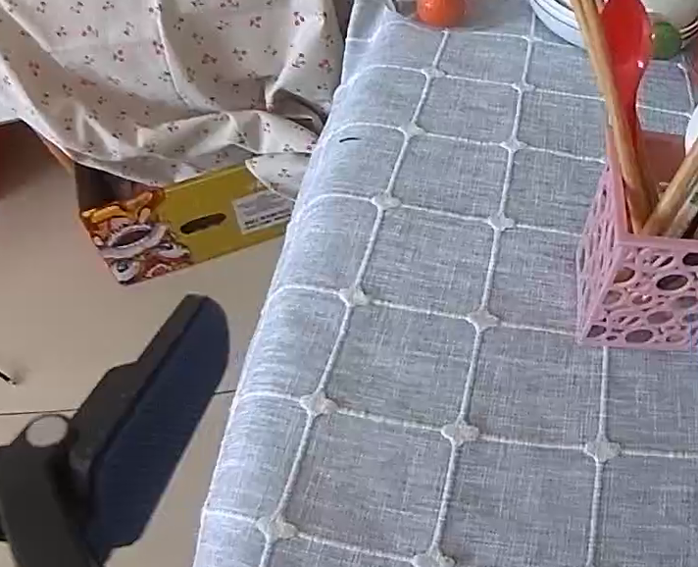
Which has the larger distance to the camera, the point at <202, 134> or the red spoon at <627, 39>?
the point at <202, 134>
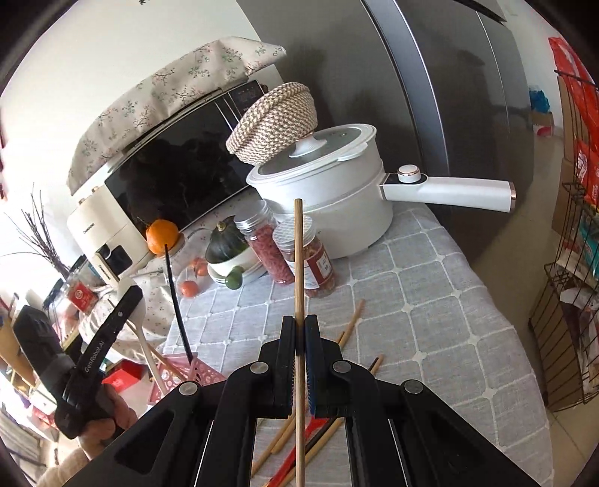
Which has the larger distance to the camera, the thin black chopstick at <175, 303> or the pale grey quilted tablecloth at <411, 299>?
the pale grey quilted tablecloth
